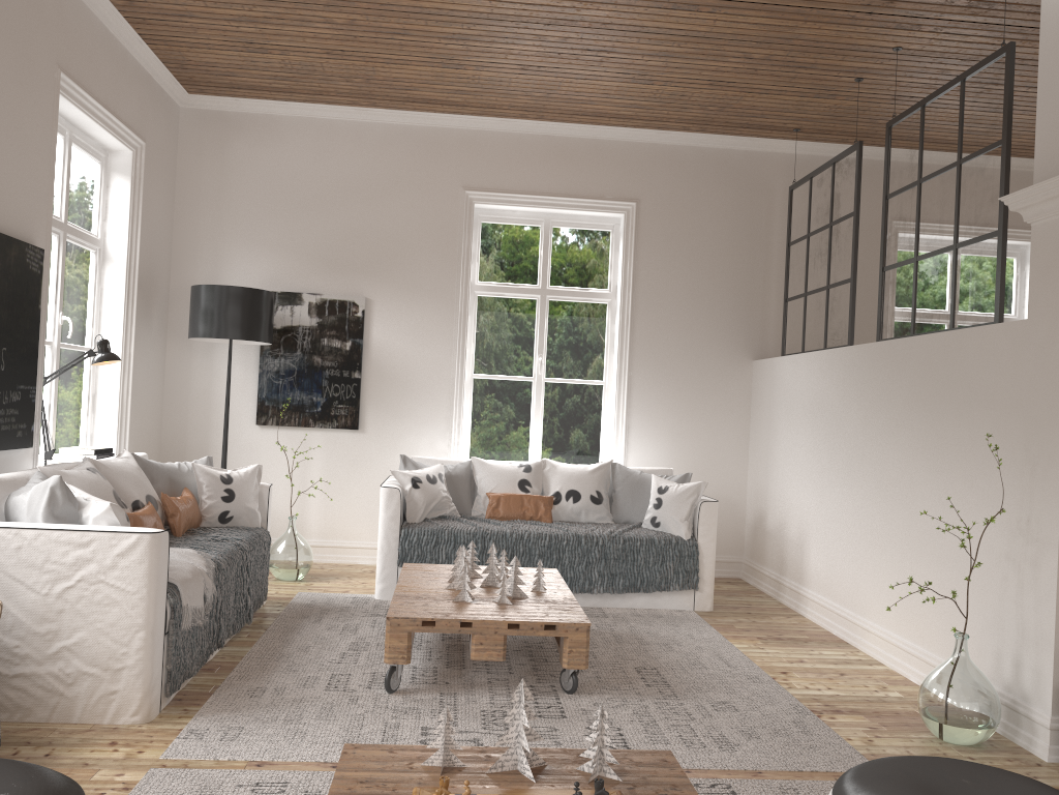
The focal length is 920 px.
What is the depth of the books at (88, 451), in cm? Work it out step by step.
Endpoints: (55, 454), (114, 453)
Actual span ≈ 32.1 cm
Apparent span = √((114 - 55)² + (454 - 453)²) = 59 px
Depth = focal length × actual span / apparent span = 920 × 32.1 / 59 = 500.5 cm
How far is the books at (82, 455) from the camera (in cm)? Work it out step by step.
Endpoints: (53, 458), (112, 452)
Actual span ≈ 32.8 cm
Apparent span = √((112 - 53)² + (458 - 452)²) = 59 px
Depth = focal length × actual span / apparent span = 920 × 32.8 / 59 = 511.5 cm
